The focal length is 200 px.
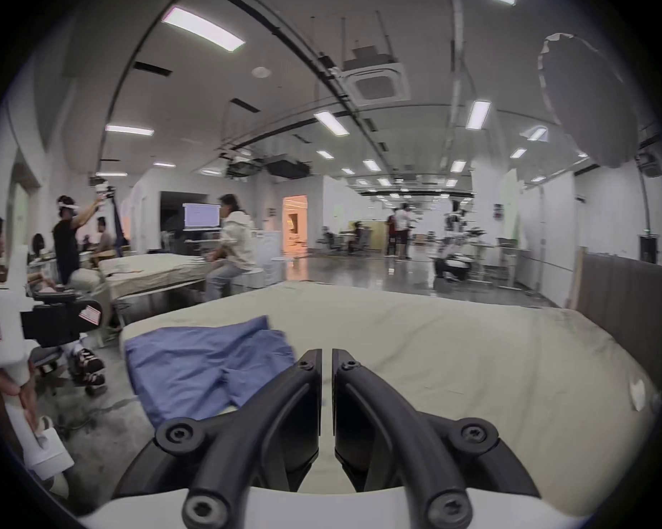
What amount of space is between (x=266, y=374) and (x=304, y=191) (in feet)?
25.982

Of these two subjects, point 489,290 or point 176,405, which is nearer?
point 176,405

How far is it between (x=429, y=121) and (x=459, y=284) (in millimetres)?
6079

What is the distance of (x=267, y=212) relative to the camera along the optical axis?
784.0cm

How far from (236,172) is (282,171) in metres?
1.872

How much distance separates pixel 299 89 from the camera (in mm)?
4419

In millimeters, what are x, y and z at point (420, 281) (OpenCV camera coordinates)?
(1686, 307, 3601)

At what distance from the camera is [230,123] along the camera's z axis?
18.920 feet

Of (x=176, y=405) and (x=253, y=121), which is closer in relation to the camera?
(x=176, y=405)

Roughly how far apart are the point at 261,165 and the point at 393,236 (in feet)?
18.479

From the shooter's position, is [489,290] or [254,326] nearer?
[254,326]

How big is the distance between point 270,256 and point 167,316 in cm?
233.6

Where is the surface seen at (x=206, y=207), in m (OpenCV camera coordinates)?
(-3.792, -1.755, 5.329)

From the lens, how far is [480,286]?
3043 mm

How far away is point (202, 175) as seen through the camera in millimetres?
6008

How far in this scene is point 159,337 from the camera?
461 mm

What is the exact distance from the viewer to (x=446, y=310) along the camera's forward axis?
83.5 centimetres

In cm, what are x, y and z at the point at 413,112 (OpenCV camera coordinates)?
(282.0, -517.8, 535.7)

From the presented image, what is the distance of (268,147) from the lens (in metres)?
7.166

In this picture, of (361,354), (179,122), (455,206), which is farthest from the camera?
(179,122)

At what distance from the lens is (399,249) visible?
6236mm

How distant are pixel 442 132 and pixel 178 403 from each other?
352.99 inches

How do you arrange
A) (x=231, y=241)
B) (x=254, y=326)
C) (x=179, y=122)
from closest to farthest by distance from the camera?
(x=254, y=326) < (x=231, y=241) < (x=179, y=122)
